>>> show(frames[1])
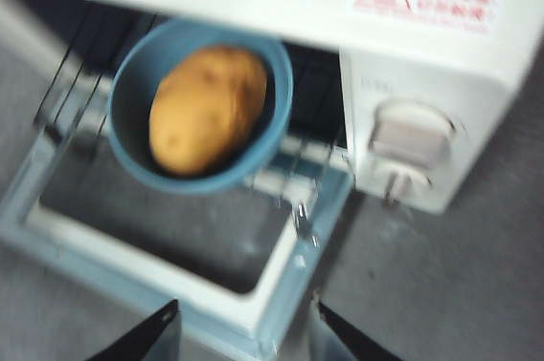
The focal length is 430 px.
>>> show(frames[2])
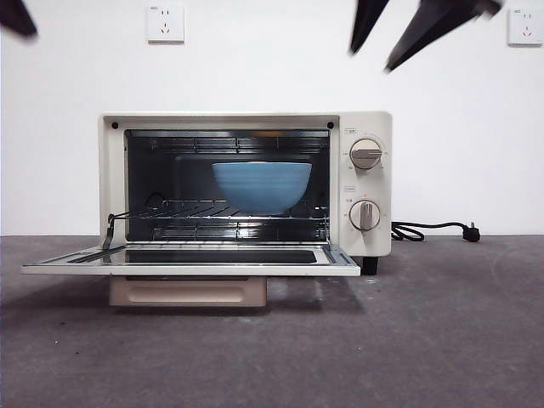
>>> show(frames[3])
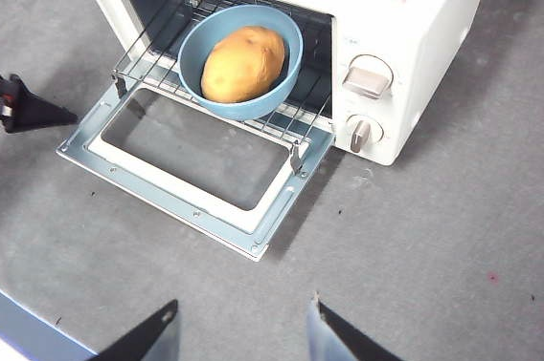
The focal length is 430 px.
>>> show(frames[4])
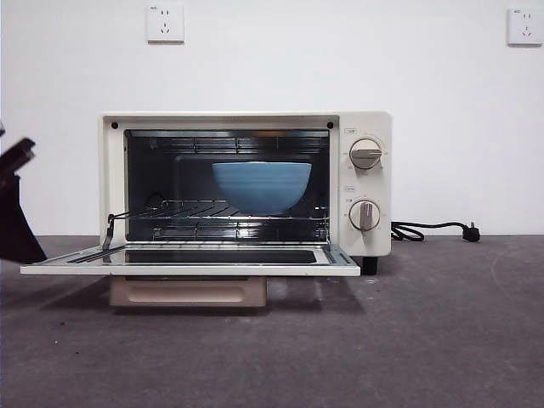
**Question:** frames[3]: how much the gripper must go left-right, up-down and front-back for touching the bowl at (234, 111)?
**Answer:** 0.9 cm left, 2.8 cm up, 30.2 cm forward

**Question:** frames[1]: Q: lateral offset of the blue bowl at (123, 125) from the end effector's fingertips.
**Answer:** 8.2 cm left

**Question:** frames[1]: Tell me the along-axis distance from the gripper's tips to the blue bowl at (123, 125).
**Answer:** 18.4 cm

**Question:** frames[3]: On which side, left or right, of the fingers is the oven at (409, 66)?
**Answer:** Right

